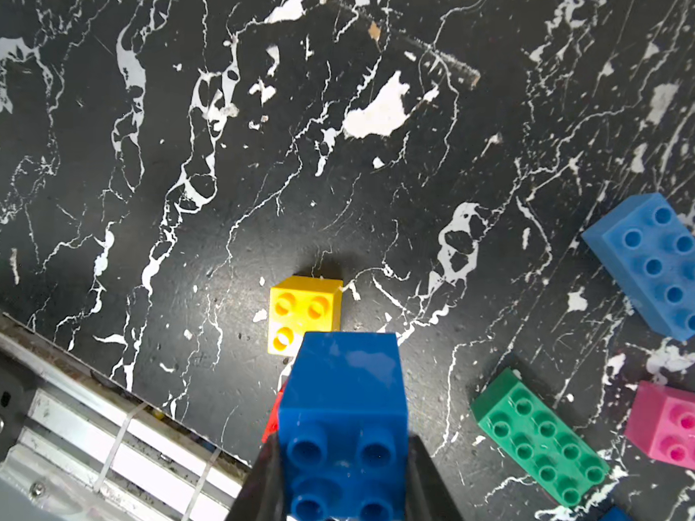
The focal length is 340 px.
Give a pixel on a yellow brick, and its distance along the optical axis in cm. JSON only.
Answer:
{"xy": [299, 307], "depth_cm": 16.4}

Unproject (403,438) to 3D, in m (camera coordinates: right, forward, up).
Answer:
(0.013, 0.080, -0.039)

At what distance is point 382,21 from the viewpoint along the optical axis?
0.600ft

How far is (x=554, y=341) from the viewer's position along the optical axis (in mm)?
190

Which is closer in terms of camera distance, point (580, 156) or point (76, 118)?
point (580, 156)

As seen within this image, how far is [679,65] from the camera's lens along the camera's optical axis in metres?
0.169

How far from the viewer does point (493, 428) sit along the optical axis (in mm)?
175

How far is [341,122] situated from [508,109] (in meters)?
0.091

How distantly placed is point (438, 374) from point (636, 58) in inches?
7.40

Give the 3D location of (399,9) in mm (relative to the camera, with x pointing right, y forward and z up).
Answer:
(28, 181, 127)

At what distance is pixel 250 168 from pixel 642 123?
0.213 m

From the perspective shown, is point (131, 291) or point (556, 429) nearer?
point (556, 429)

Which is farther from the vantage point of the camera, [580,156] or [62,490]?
[62,490]

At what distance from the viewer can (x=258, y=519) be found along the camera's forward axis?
6.6 cm

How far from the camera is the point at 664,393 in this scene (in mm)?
172

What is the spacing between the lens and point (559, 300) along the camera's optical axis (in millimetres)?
187

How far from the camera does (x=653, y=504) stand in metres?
0.193

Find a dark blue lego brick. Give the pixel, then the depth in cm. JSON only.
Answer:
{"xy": [345, 423], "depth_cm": 8.1}

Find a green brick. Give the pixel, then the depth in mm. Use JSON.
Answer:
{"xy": [537, 444], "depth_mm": 178}

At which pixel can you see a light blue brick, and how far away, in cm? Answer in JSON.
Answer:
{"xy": [660, 264], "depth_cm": 15.9}

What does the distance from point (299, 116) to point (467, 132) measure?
9.4cm

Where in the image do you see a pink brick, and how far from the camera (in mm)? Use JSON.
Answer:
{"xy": [676, 428], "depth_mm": 169}
